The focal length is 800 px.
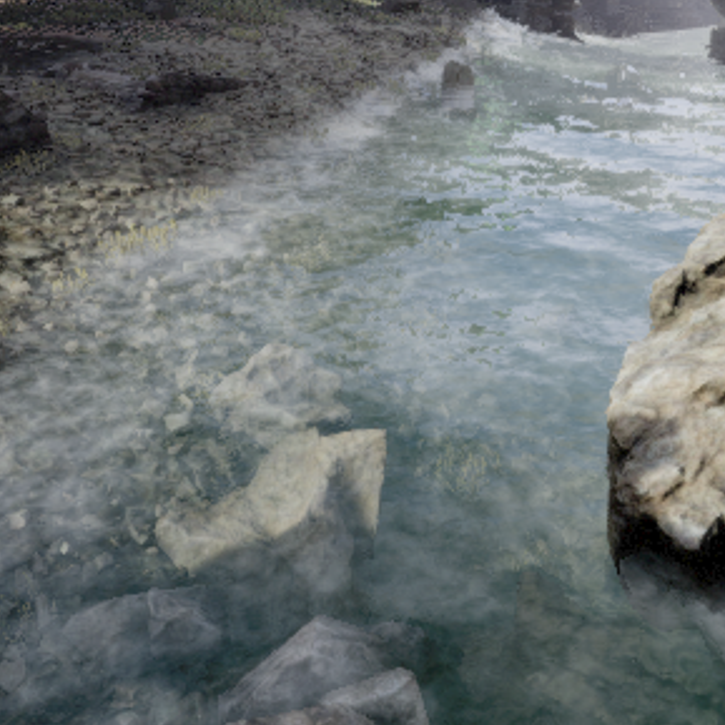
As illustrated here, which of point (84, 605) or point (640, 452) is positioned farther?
point (84, 605)

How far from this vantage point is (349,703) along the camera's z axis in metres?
3.57

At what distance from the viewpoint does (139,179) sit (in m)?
9.02

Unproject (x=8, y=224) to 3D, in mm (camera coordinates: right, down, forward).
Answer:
(-3292, -1299, 7646)

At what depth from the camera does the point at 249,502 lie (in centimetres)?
518

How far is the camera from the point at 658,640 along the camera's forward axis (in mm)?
4489

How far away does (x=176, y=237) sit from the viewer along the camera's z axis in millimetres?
8048

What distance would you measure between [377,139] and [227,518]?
8.10 metres

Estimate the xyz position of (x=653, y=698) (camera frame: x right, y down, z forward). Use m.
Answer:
(1.54, 1.76, 4.19)

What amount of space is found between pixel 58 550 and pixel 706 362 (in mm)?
3755

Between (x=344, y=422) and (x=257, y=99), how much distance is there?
313 inches

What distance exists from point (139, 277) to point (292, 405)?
2.39 metres

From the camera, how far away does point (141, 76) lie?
40.4ft

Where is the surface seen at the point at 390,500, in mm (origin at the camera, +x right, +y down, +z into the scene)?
(202, 952, 5588)

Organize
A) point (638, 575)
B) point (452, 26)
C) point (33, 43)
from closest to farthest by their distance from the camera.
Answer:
point (638, 575) → point (33, 43) → point (452, 26)

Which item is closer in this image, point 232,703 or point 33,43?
point 232,703

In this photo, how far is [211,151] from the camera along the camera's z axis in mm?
10054

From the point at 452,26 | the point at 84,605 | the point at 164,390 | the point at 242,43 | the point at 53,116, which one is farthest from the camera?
the point at 452,26

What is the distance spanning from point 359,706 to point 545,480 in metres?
2.77

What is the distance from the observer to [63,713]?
4029 millimetres

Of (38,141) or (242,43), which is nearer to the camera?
(38,141)

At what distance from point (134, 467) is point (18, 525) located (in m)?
0.83

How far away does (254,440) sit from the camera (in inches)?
231
